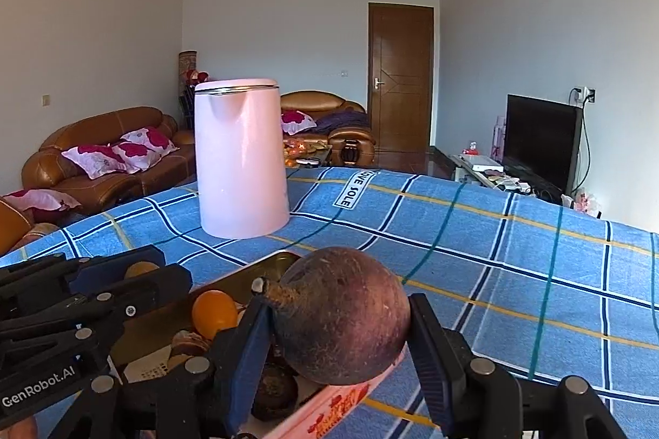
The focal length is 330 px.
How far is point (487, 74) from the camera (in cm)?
256.1
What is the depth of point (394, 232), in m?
0.447
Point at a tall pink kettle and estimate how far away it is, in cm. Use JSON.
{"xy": [238, 114], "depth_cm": 39.1}
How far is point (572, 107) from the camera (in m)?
1.218
